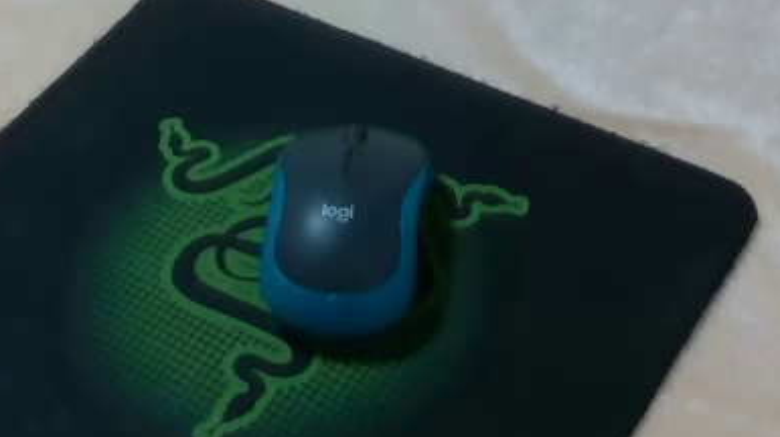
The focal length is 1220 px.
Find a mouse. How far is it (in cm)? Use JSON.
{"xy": [349, 185], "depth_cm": 42.6}
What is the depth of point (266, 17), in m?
0.539
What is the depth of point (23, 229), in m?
0.474
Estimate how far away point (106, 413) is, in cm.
41.9
